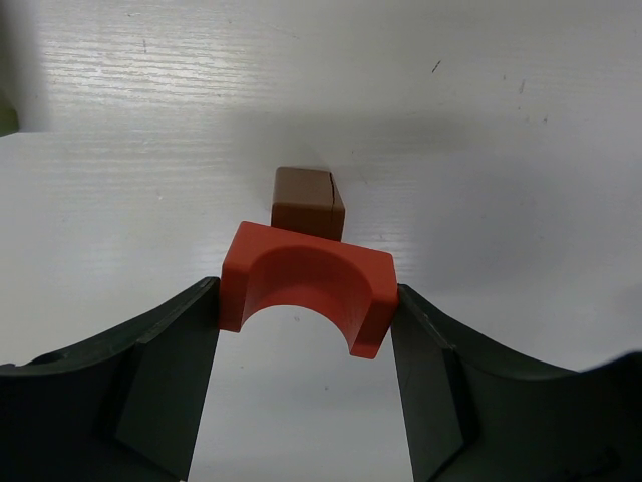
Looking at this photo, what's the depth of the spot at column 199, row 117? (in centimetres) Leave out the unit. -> 19
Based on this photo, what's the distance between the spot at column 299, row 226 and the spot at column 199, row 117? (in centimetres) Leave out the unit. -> 8
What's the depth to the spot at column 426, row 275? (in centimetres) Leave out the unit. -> 24
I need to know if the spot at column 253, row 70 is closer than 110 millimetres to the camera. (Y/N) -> N
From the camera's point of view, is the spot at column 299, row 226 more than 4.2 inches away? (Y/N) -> Y
